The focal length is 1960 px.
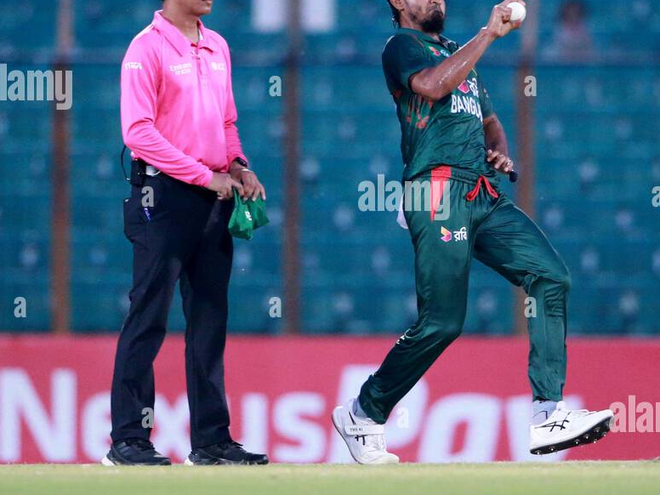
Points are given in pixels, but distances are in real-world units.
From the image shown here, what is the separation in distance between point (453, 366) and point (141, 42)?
3.45 m

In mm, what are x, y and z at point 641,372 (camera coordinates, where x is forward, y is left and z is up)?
(9997, -1594, -638)

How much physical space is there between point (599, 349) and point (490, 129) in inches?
109

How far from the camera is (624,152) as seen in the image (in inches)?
528

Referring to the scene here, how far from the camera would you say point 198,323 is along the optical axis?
730 cm

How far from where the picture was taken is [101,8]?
1434 cm

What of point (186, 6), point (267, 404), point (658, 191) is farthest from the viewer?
point (658, 191)

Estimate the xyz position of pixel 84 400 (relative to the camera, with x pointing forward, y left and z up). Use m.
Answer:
(10.22, 1.27, -0.79)

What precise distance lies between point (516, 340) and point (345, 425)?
2718mm

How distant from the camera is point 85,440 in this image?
400 inches

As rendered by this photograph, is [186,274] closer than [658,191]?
Yes

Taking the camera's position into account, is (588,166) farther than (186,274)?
Yes

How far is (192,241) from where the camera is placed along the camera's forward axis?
7212mm

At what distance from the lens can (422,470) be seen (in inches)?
285

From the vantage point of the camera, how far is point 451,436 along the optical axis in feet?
32.9

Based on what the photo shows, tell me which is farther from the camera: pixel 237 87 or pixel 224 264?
pixel 237 87

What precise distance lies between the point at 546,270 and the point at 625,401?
2.96m

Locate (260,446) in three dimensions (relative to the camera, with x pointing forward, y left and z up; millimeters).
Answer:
(10010, 352, -1010)

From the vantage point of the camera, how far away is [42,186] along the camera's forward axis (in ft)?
44.6

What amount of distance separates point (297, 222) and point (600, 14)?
4.32 metres

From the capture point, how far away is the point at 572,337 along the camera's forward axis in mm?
11816

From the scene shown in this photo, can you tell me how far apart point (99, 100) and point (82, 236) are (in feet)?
3.40

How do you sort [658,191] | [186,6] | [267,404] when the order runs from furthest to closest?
[658,191] → [267,404] → [186,6]
